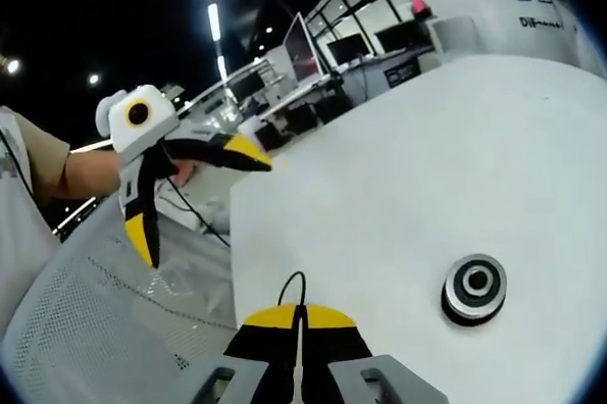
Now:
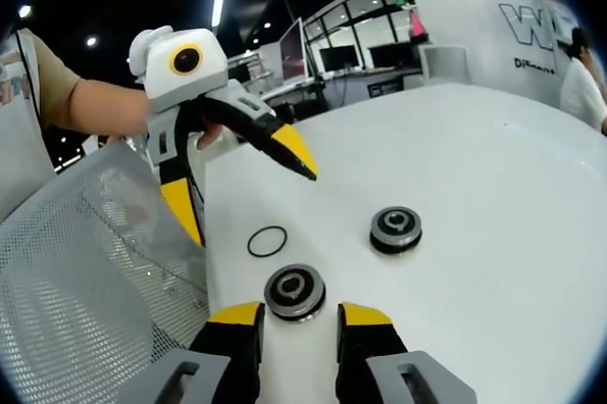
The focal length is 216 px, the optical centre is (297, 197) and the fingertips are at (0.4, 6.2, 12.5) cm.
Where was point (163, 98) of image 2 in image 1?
[128, 151]
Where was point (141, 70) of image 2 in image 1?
[107, 132]
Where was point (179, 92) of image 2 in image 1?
[139, 142]
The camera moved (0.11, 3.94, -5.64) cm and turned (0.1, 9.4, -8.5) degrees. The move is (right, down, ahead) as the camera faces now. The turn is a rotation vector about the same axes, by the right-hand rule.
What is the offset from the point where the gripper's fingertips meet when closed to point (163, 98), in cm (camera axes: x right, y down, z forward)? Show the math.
Match in image 1: (128, 151)
Lens distortion: large, but it has little effect on this depth
Corrected for the turn = (128, 151) rotated by (-0.1, -9.4, 8.5) degrees = (73, 113)
Shift in x = 73 - 163 = -90 px
Pixels from centre = 73 - 297 = -224 px
Depth = (focal length * move right - pixels from centre * move ahead) / shift = (216 * 0.11 - (-224) * (-5.64)) / (-90) = (23.76 - 1263.36) / (-90) = -1239.6 / (-90) = 13.8 cm
Right of the camera ~ -10.9 cm
Down from the camera ~ -8.0 cm
From the fingertips = (right, down, depth) - fingertips = (-10.9, -8.0, 13.8) - (0.4, 6.2, 12.5) = (-11.3, -14.2, 1.3) cm
Between the fingers? no
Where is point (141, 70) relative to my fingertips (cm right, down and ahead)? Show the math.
Match in image 1: (107, 132)
Lens distortion: too large to triangulate
Estimated depth ~ 13.8 cm
Right of the camera ~ -14.8 cm
Down from the camera ~ -12.0 cm
From the fingertips = (right, down, depth) - fingertips = (-14.8, -12.0, 13.8) - (0.4, 6.2, 12.5) = (-15.2, -18.2, 1.3) cm
Between the fingers? no
